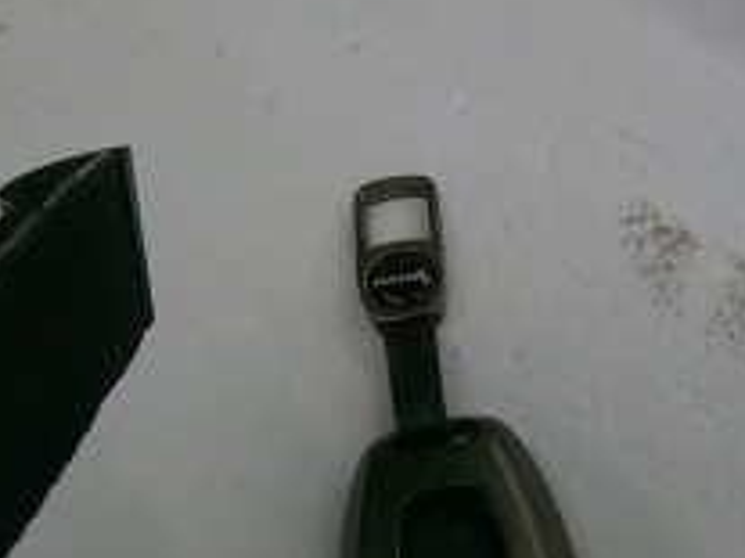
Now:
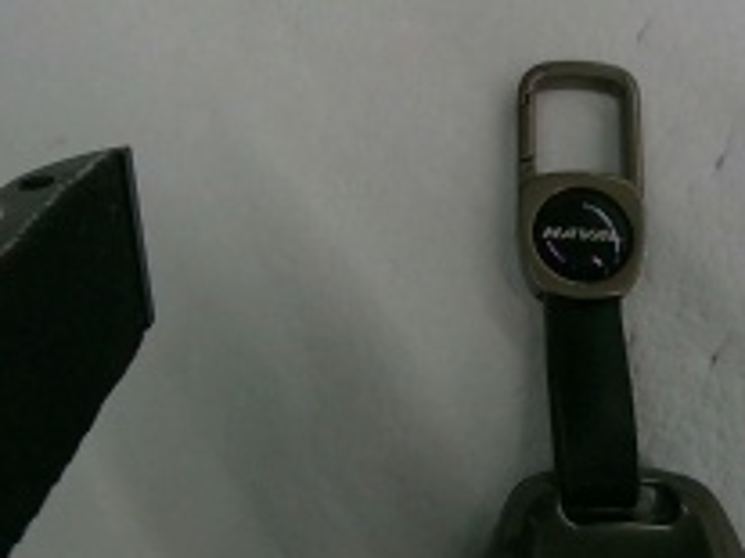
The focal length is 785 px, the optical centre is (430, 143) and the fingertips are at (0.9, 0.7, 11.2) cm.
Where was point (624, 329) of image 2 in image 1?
[444, 342]
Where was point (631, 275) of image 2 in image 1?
[438, 299]
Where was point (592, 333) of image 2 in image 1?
[414, 339]
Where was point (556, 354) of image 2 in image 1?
[393, 363]
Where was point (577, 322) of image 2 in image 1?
[403, 334]
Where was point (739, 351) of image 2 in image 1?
[533, 345]
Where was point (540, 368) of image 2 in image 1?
[383, 377]
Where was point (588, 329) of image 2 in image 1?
[411, 337]
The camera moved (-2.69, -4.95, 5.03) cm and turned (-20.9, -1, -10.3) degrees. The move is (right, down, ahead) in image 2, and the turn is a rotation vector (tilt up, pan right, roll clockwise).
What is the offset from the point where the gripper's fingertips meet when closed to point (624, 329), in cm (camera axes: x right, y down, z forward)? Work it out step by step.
Match in image 1: (444, 342)
Lens distortion: small
Without the rotation = (444, 342) rotated by (20.9, 1, 10.3) degrees = (448, 53)
Disparity in y = 53 - 329 = -276 px
Pixels from centre = 53 - 143 = -90 px
Depth = (focal length × move down - pixels from centre × move ahead) / disparity = (785 × (-4.95) - (-90) × 5.03) / (-276) = (-3885.75 - (-452.7)) / (-276) = -3433.05 / (-276) = 12.4 cm
Right of the camera = (x - centre x) × depth / focal length = (624 - 430) × 12.4 / 785 = 3.1 cm
Down from the camera = (y - centre y) × depth / focal length = (329 - 143) × 12.4 / 785 = 2.9 cm
From the fingertips = (right, down, depth) - fingertips = (3.1, 2.9, 12.4) - (0.9, 0.7, 11.2) = (2.2, 2.2, 1.2) cm
Between the fingers? no
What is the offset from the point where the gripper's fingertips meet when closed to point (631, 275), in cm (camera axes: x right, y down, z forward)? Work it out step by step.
Match in image 1: (438, 299)
Lens distortion: small
Without the rotation = (438, 299) rotated by (20.9, 1, 10.3) degrees = (450, 11)
Disparity in y = 11 - 275 = -264 px
Pixels from centre = 11 - 143 = -132 px
Depth = (focal length × move down - pixels from centre × move ahead) / disparity = (785 × (-4.95) - (-132) × 5.03) / (-264) = (-3885.75 - (-663.96)) / (-264) = -3221.79 / (-264) = 12.2 cm
Right of the camera = (x - centre x) × depth / focal length = (631 - 430) × 12.2 / 785 = 3.1 cm
Down from the camera = (y - centre y) × depth / focal length = (275 - 143) × 12.2 / 785 = 2.1 cm
From the fingertips = (right, down, depth) - fingertips = (3.1, 2.1, 12.2) - (0.9, 0.7, 11.2) = (2.2, 1.4, 1.0) cm
Between the fingers? maybe
